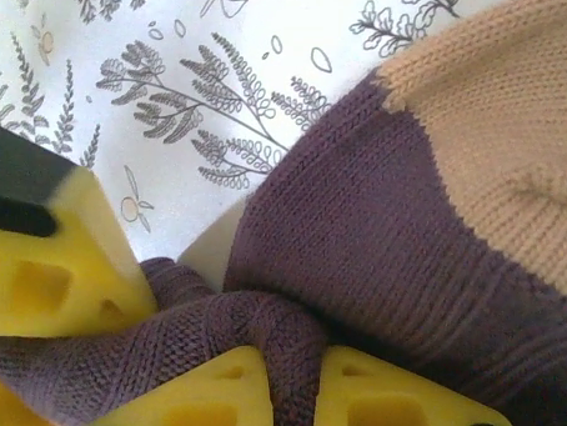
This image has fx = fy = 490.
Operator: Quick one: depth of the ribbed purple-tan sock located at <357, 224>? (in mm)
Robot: About 82 millimeters from the camera.
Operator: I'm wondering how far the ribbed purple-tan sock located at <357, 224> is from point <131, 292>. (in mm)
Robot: Straight line: 49 millimeters.
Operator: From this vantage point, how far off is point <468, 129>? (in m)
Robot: I'd say 0.072 meters.
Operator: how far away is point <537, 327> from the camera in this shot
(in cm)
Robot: 6.8 centimeters, roughly.
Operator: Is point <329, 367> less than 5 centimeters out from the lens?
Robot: Nope
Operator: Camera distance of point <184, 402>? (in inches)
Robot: Close to 2.8 inches.
